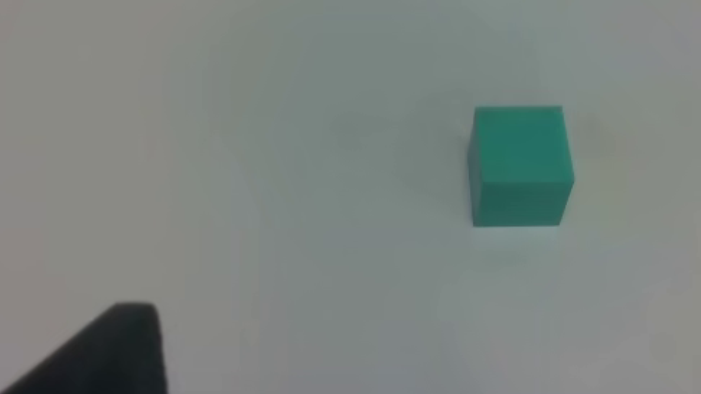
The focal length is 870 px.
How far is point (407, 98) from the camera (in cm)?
43.8
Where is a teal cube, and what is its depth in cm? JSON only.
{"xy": [519, 162], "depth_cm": 37.3}
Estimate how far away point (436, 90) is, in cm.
44.2
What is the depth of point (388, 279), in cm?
37.8
